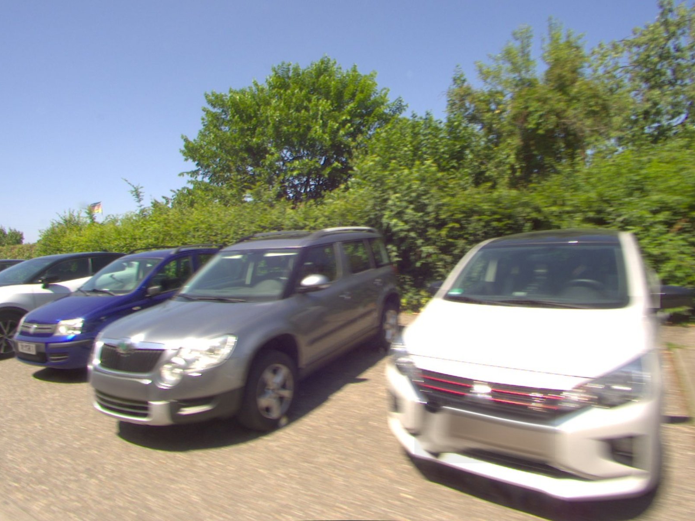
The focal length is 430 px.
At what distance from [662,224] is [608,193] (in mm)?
887

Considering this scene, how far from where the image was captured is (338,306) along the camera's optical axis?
4566 millimetres

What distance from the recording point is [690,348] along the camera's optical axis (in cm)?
499

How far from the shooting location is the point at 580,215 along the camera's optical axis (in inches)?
275

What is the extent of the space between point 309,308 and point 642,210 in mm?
5178

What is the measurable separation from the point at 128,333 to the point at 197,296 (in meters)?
0.90

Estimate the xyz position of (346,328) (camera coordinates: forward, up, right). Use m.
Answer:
(4.71, -0.72, -0.01)

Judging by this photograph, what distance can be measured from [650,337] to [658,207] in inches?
183

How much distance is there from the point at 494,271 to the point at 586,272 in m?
1.17

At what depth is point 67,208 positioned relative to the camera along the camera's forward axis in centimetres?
1741

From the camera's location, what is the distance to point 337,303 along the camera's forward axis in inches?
177

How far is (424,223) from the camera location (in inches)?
313

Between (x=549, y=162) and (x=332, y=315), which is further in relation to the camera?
(x=549, y=162)

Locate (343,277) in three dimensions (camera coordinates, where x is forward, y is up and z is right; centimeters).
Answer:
(483, -19, -4)

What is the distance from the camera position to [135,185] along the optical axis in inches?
580

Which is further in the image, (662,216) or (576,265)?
(662,216)

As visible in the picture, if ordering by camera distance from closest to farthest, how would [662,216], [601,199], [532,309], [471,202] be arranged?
1. [532,309]
2. [662,216]
3. [601,199]
4. [471,202]

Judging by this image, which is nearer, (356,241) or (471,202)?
(356,241)

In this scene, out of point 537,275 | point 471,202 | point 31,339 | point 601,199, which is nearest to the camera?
point 537,275

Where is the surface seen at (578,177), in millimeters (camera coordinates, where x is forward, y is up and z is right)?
(8764, 1621, 4731)

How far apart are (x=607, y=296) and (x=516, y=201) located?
455 cm

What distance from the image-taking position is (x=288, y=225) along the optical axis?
9987 millimetres

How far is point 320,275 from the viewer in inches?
164
